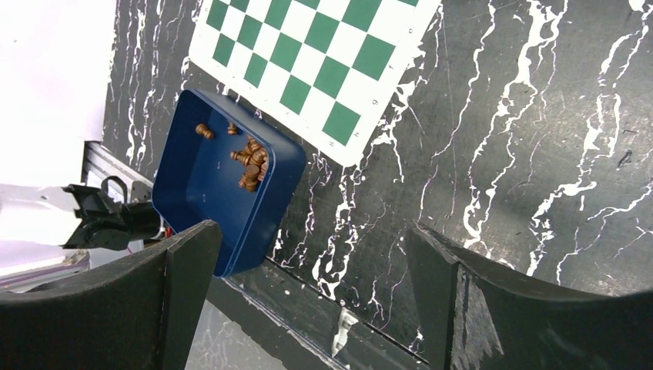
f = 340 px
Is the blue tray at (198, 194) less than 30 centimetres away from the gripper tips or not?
no
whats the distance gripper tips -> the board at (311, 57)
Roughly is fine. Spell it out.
twenty-eight centimetres
